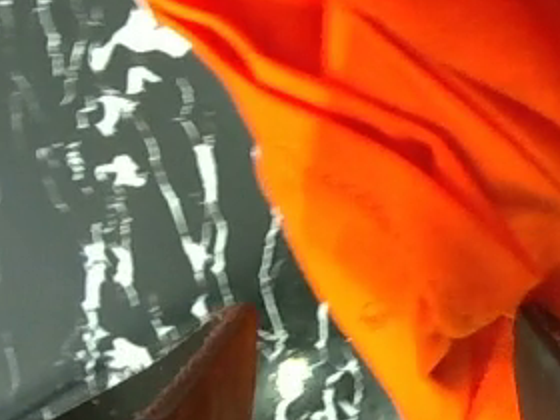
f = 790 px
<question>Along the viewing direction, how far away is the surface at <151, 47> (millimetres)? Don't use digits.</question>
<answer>Two hundred twelve millimetres</answer>
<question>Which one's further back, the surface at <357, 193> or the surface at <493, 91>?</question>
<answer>The surface at <357, 193></answer>
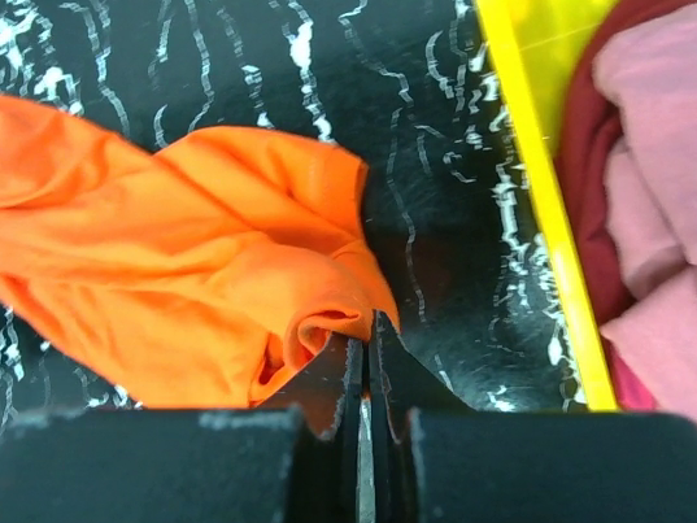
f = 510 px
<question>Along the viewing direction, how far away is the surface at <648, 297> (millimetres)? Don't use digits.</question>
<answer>Two hundred twenty-four millimetres</answer>
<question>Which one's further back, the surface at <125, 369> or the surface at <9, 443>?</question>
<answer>The surface at <125, 369></answer>
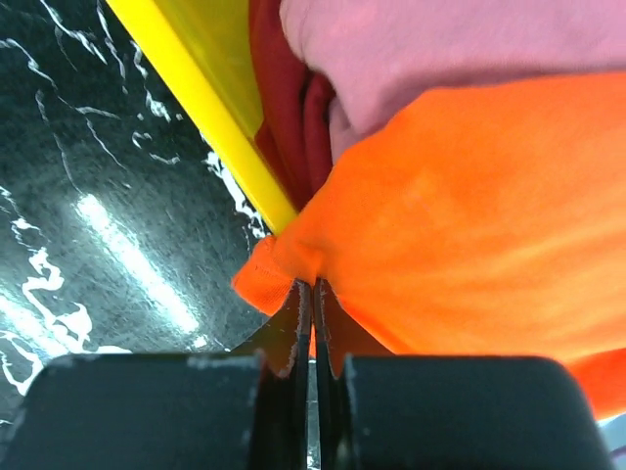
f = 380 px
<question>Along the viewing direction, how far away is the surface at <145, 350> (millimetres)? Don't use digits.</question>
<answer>Two hundred twenty-four millimetres</answer>
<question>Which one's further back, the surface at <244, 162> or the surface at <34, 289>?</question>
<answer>The surface at <34, 289></answer>
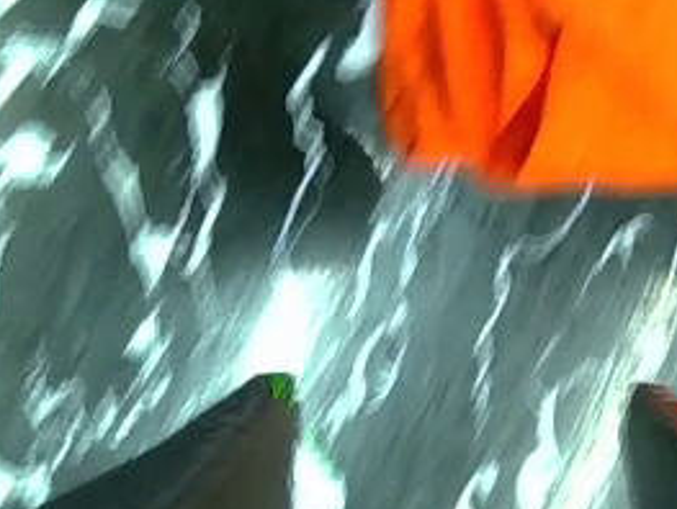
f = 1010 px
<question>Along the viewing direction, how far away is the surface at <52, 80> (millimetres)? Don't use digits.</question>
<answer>Two hundred twenty-two millimetres</answer>
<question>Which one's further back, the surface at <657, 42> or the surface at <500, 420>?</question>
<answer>The surface at <500, 420></answer>
